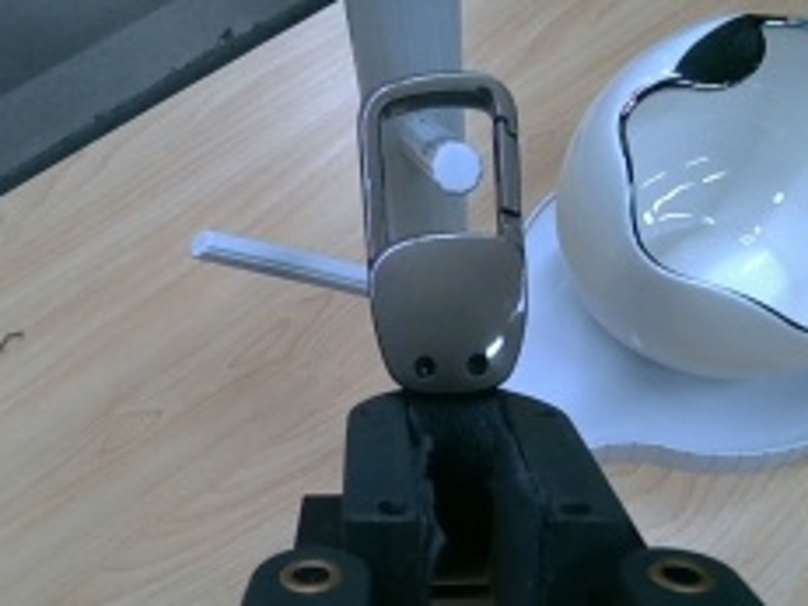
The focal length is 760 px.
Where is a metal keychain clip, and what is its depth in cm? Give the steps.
Location: (449, 303)
Opposite edges: (435, 74), (453, 389)
Apparent span = √((453 − 435)² + (389 − 74)²) = 316 px
Real span ≈ 5.0 cm
Depth = focal length × real span ÷ apparent span = 760 × 5.0 ÷ 316 = 12.0 cm
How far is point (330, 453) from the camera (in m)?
0.329
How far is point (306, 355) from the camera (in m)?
0.355
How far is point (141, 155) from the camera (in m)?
0.437
